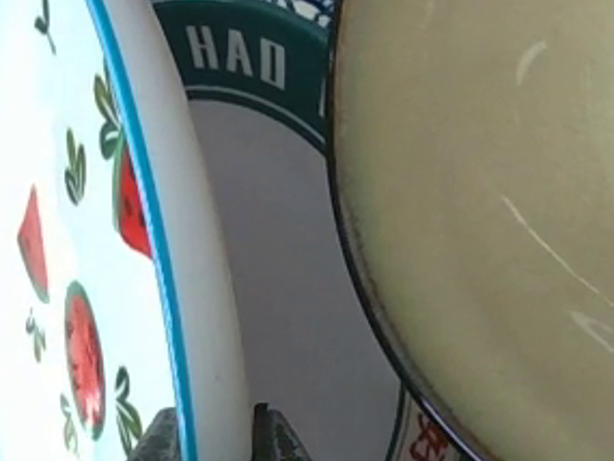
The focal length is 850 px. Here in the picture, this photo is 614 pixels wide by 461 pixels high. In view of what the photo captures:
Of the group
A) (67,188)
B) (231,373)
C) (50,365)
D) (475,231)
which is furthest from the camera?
(50,365)

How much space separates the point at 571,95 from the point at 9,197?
0.569ft

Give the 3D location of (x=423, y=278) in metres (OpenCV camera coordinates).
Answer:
(0.018, 0.008, 0.135)

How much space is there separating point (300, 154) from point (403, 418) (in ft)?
0.241

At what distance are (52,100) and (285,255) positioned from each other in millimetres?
71

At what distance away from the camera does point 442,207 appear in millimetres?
141

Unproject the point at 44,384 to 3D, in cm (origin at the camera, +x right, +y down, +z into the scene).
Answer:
(-8.2, 4.8, 25.4)

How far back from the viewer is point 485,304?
0.440 ft

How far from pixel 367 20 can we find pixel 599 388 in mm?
67

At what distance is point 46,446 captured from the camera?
25.3 cm

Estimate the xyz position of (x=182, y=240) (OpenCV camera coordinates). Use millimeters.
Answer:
(-17, 1, 115)

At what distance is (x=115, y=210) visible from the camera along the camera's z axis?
0.183 meters

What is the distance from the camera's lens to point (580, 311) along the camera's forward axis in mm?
134

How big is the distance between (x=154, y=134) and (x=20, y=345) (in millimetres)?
169

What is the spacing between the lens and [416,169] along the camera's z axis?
0.464 feet

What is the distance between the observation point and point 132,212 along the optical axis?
6.83 inches

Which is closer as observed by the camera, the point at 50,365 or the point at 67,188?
the point at 67,188

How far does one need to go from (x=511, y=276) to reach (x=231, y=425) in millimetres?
53

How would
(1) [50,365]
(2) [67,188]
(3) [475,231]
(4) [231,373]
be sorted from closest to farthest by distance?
(4) [231,373], (3) [475,231], (2) [67,188], (1) [50,365]

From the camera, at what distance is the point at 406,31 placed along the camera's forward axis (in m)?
0.142

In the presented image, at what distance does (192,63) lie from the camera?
0.785ft

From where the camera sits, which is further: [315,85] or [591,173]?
[315,85]

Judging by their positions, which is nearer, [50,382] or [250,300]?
[250,300]
